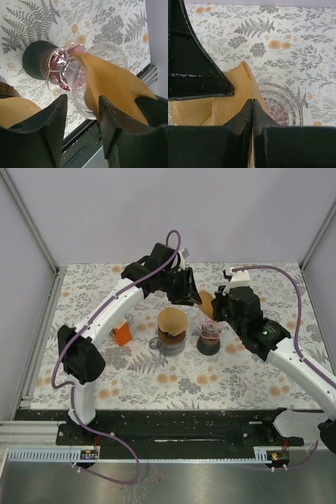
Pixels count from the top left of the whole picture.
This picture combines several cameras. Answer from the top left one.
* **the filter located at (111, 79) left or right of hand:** right
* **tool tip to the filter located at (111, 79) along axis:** 1.3 centimetres
